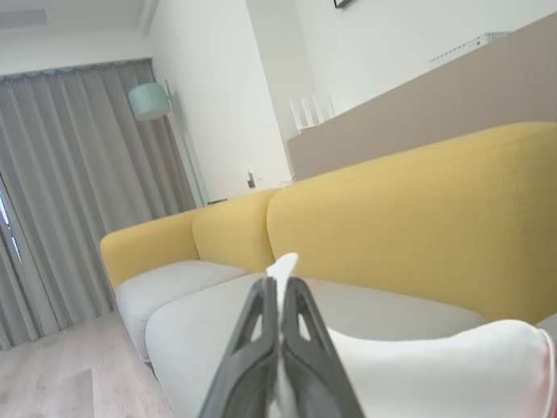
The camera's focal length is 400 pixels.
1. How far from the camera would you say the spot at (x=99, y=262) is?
I'd estimate 327.9 cm.
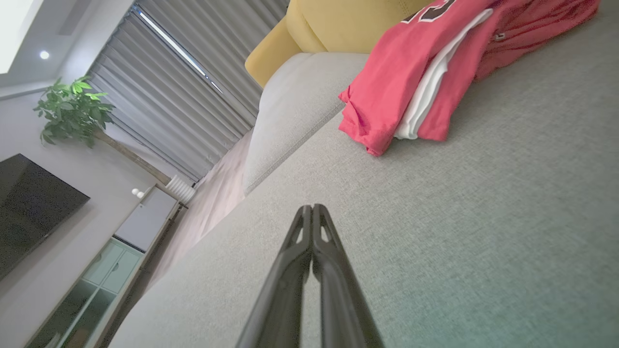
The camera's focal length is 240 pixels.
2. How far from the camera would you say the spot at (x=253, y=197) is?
I'd estimate 42.3 cm.
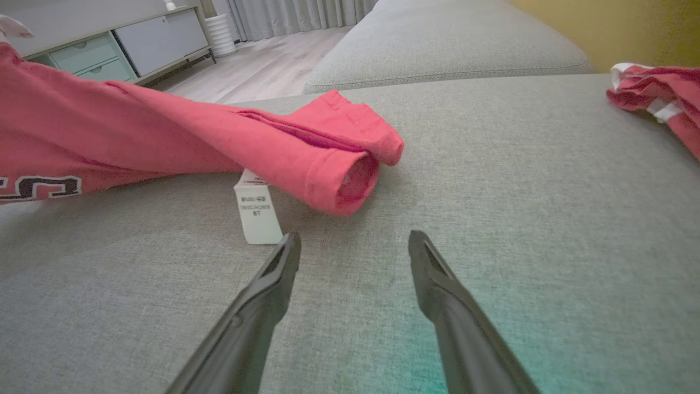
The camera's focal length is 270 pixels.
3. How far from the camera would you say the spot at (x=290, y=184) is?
I'd estimate 13.3 cm.
